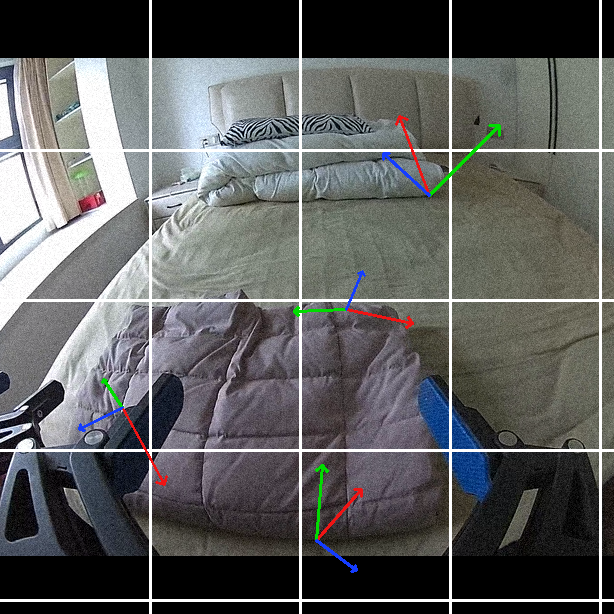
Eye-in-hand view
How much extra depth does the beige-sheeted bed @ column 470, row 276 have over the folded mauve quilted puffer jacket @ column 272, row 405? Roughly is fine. 28 cm
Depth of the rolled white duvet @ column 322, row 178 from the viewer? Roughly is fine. 88 cm
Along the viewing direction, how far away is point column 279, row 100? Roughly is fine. 140 cm
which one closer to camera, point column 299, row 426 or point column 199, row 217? point column 299, row 426
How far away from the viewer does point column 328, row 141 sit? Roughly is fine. 83 cm
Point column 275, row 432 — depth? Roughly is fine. 22 cm
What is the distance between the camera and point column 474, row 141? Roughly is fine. 154 cm
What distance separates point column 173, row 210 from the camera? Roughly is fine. 165 cm
